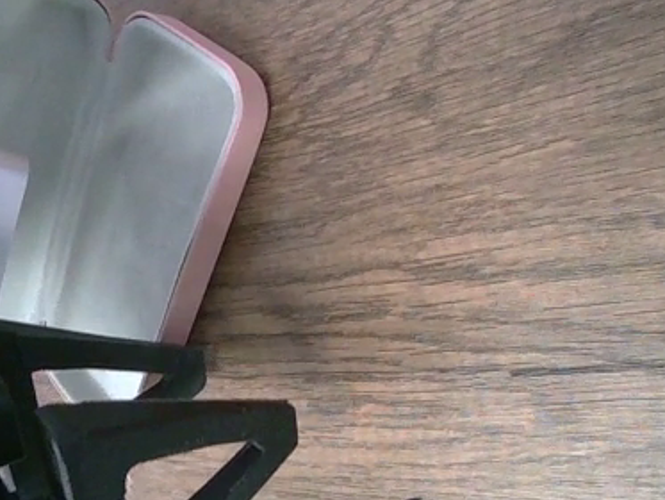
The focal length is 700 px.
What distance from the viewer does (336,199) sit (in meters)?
0.213

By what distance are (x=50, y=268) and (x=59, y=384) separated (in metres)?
0.050

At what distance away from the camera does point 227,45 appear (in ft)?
0.772

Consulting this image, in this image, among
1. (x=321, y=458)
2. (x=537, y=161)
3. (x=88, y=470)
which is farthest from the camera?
(x=321, y=458)

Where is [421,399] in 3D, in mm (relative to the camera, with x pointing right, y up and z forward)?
(25, -43, 201)

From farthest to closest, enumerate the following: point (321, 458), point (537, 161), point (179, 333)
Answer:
1. point (179, 333)
2. point (321, 458)
3. point (537, 161)

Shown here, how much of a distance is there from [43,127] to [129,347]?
3.66 inches

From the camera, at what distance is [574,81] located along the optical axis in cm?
16.8

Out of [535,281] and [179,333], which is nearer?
[535,281]

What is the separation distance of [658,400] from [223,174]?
0.458 feet

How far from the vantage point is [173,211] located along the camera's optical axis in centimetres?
24.5

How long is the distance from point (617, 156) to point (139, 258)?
17.0 centimetres

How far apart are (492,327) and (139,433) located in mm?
94

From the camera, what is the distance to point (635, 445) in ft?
0.544

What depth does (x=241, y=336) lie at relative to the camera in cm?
24.4

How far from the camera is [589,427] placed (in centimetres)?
17.2

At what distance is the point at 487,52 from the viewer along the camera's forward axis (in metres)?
0.180

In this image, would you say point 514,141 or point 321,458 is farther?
point 321,458

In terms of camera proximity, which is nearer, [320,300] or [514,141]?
[514,141]

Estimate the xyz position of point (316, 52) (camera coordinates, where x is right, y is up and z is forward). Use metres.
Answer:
(-0.005, 0.059, 0.213)

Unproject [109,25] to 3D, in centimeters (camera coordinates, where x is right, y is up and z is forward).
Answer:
(-8.0, 8.0, 24.9)

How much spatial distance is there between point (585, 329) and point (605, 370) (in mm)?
11

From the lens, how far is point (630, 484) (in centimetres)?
16.7
